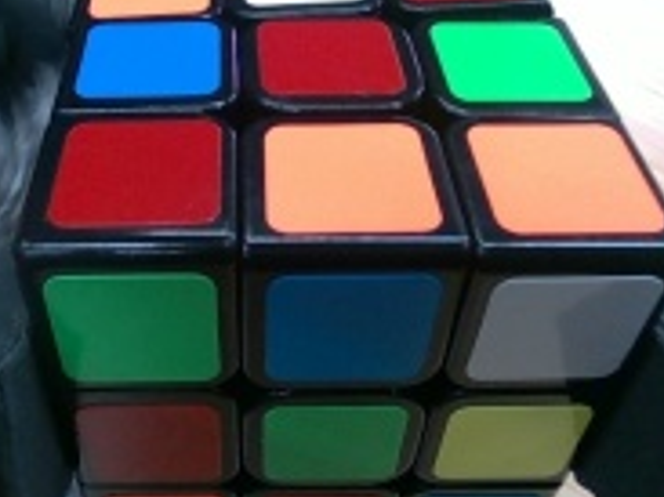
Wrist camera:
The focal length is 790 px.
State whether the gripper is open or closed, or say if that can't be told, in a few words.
Can't tell from this view
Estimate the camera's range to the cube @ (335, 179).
~6.9 cm
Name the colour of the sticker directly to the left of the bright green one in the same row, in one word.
Red
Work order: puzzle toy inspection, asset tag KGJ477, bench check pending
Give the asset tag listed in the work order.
KGJ477
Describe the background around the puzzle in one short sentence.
It is dark on the left and pale at the upper right.
